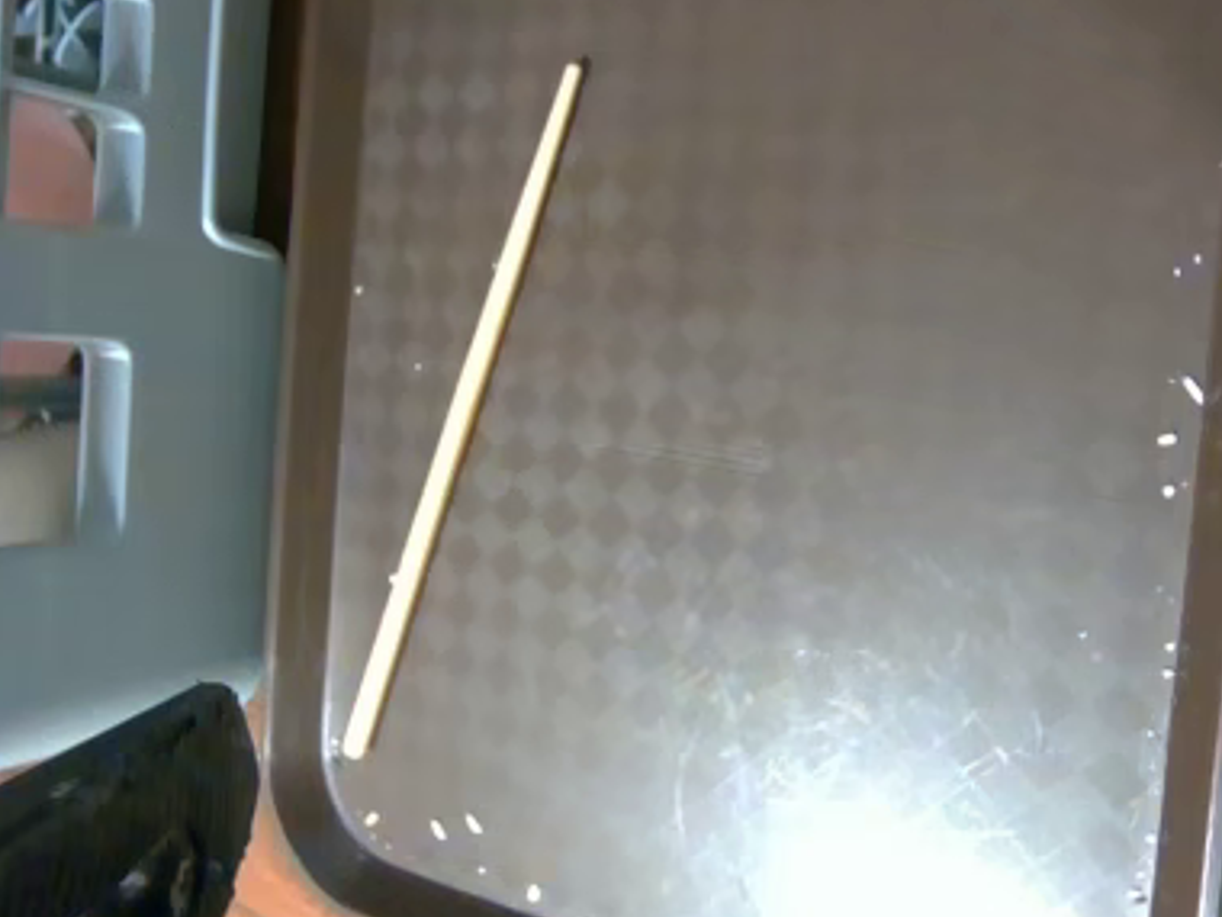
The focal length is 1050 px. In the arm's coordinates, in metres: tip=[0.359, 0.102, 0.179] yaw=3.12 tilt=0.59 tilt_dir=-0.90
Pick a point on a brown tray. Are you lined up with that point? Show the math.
Brown tray: at (821, 674)
Where the gripper would land: (1044, 549)
Offset right in the image ≈ -0.060 m
Offset up in the image ≈ -0.038 m
Image right, in the arm's axes = (cos(yaw), sin(yaw)) = (cos(3.12), sin(3.12)) = (-1.000, 0.022)
Image up, in the arm's axes = (-sin(yaw), cos(yaw)) = (-0.022, -1.000)
Move = offset right · image right + offset up · image up = -0.060 · (-1.000, 0.022) + (-0.038) · (-0.022, -1.000) = (0.061, 0.037) m
New position = tip + move = (0.359, 0.102) + (0.061, 0.037) = (0.420, 0.139) m
Length of the move = √(0.061² + 0.037²) = 0.071 m
Lined up (within 0.02 m)? 0.071 ≥ 0.02, so no
